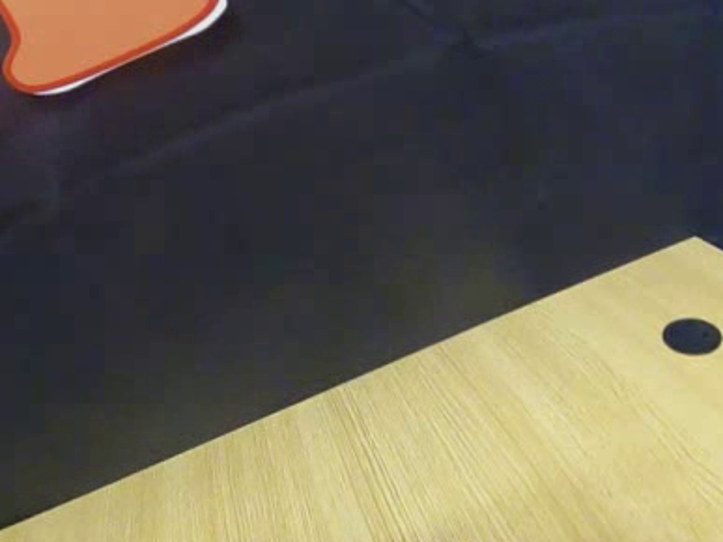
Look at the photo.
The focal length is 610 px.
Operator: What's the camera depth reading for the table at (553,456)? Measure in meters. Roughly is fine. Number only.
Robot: 0.41
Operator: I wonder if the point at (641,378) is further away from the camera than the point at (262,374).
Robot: no
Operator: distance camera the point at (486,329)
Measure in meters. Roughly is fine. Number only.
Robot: 0.60
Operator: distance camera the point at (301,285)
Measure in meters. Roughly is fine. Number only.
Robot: 0.51
